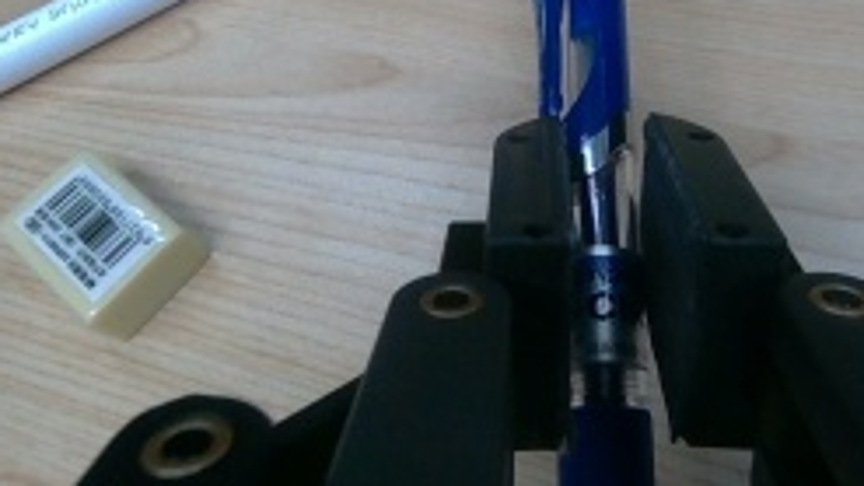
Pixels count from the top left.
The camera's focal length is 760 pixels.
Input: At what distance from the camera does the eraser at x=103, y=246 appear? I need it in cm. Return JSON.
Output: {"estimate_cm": 13.8}
